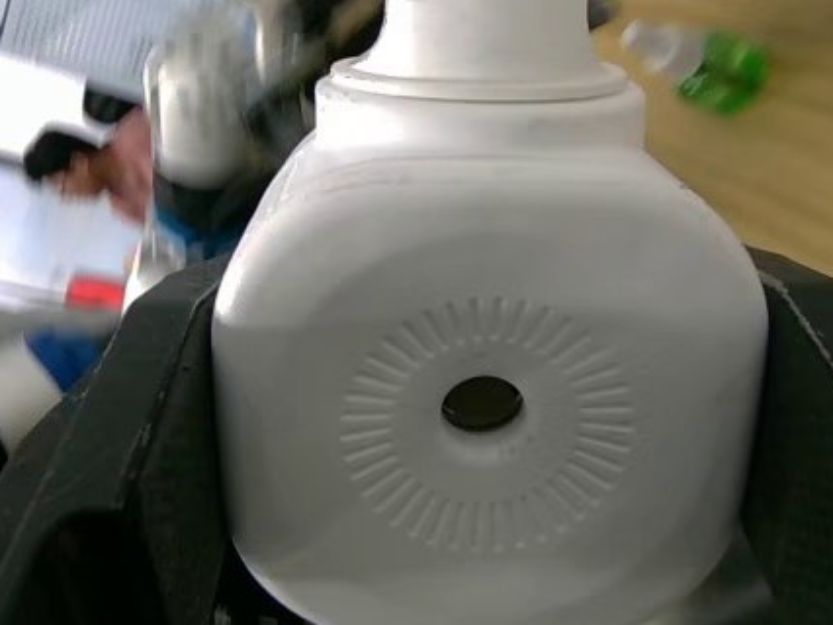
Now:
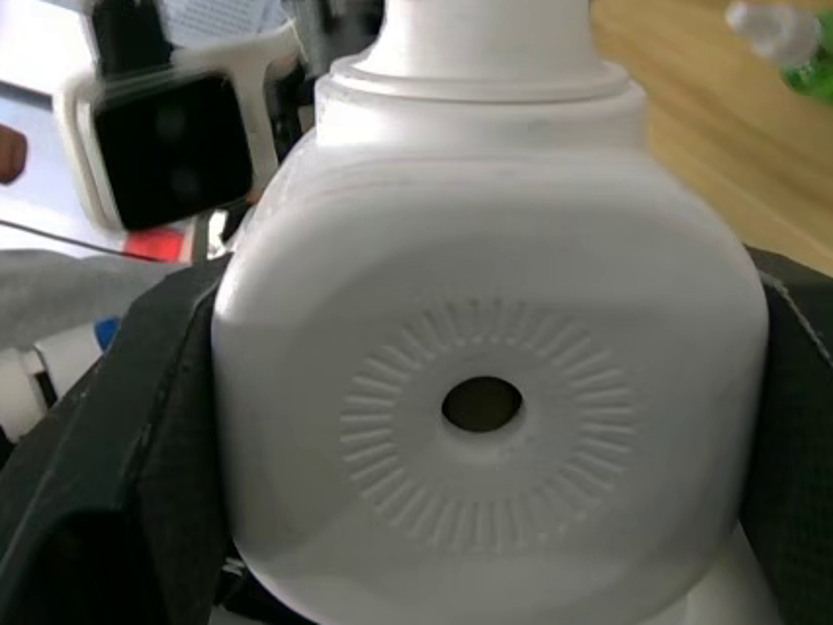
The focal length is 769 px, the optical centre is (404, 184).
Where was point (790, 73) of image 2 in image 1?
[678, 86]
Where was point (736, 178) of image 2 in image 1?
hidden
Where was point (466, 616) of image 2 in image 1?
moved
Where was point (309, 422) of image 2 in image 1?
moved
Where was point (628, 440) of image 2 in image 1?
moved
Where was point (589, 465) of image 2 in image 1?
moved
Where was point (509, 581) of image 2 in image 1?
moved
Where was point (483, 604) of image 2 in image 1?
moved
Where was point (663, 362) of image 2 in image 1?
moved
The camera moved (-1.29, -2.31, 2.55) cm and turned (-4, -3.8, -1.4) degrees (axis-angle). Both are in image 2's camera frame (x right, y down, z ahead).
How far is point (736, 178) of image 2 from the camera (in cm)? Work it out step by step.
Match in image 1: hidden, so can't triangulate
Depth ~ 47.1 cm
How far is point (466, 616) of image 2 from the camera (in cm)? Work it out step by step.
Match in image 1: it moved, so can't triangulate
Depth ~ 8.4 cm
